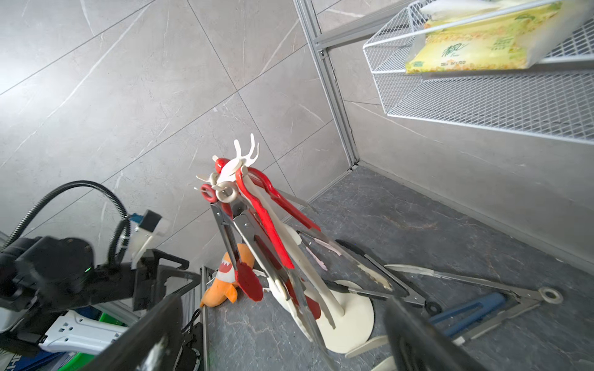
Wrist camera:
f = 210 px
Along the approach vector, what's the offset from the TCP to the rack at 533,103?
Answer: 0.202 m from the fingertips.
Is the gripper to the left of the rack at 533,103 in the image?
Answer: yes
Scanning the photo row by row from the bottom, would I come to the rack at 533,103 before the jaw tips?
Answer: No.
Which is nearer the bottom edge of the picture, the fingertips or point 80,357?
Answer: Point 80,357 is nearer the bottom of the picture than the fingertips.
